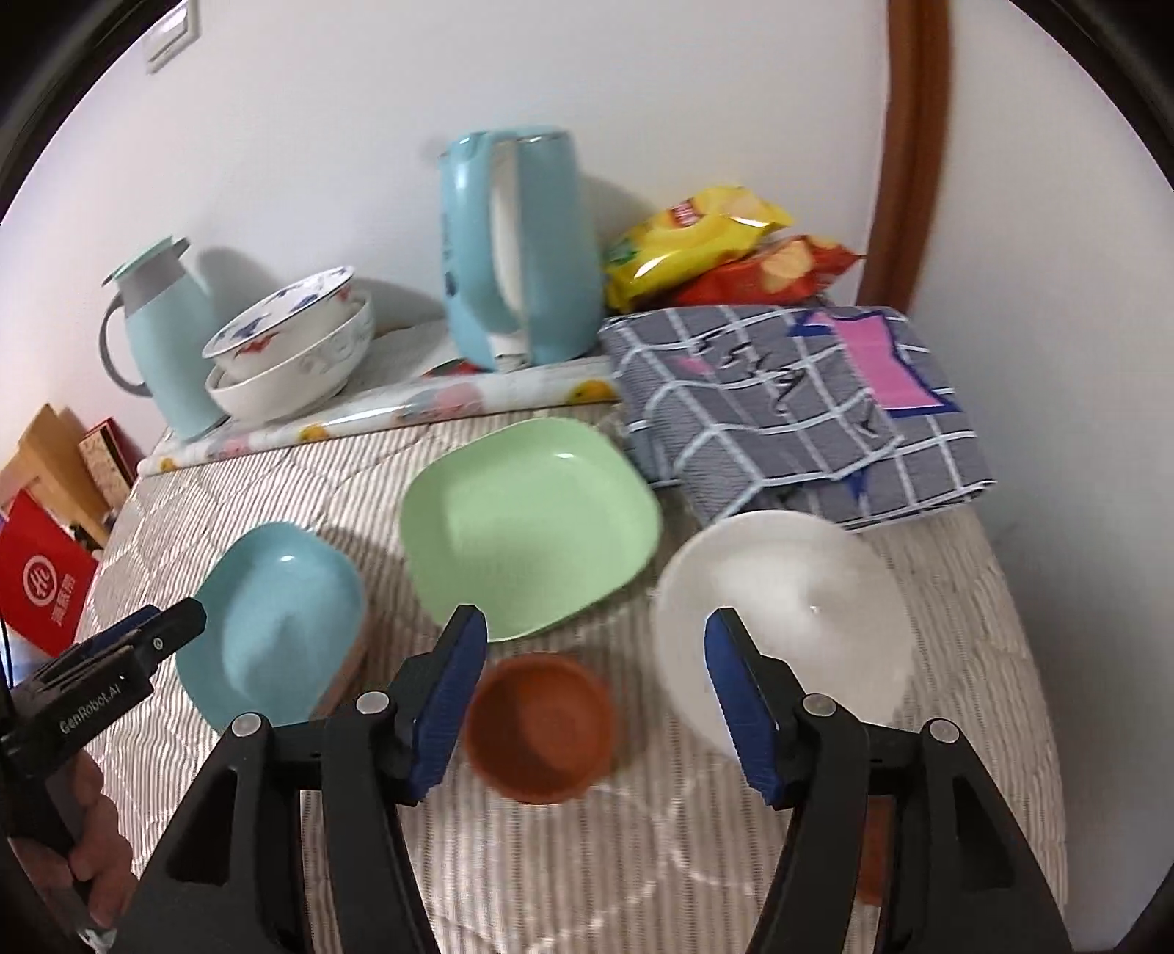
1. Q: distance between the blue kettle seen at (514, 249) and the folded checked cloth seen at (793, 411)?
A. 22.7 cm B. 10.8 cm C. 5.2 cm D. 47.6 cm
A
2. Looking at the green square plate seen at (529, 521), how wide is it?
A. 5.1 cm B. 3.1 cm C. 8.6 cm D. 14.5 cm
D
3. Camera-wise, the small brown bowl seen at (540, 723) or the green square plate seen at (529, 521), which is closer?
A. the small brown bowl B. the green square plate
A
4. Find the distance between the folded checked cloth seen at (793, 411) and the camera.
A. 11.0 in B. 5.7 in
A
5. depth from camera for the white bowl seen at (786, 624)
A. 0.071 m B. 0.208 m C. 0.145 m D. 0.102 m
B
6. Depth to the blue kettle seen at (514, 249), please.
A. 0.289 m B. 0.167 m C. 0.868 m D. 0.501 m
A
